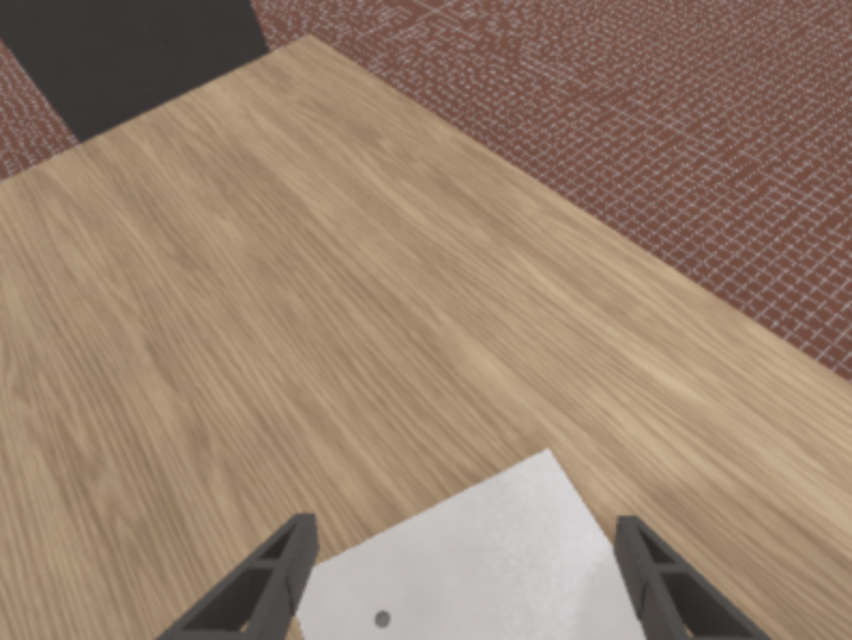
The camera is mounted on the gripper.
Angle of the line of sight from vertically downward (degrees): 40 deg
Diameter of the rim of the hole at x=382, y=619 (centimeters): 0.8 centimeters
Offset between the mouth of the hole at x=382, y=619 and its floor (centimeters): 0.9 centimeters
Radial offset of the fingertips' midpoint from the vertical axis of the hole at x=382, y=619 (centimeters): 5.3 centimeters
